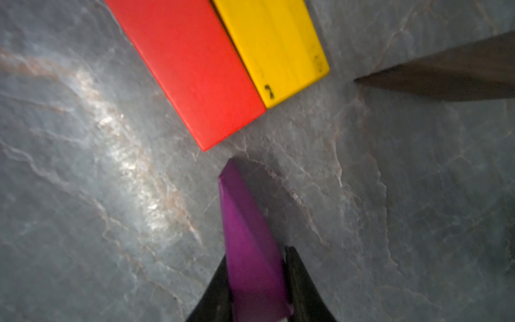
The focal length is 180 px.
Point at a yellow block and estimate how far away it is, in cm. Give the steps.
Pixel: (272, 32)
Opposite edges: (239, 54), (310, 19)
Span in the image = sqrt((310 - 239)**2 + (54 - 19)**2) = 79 px
Actual span ~ 2.9 cm
Distance from the camera = focal length * actual span / span in the image = 180 * 2.9 / 79 = 6.6 cm
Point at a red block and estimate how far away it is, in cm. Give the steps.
Pixel: (174, 30)
Opposite edges: (154, 76), (224, 30)
Span in the image = sqrt((224 - 154)**2 + (76 - 30)**2) = 84 px
Actual span ~ 2.9 cm
Distance from the camera = focal length * actual span / span in the image = 180 * 2.9 / 84 = 6.2 cm
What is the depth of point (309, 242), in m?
0.101
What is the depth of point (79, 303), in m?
0.092
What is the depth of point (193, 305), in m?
0.100
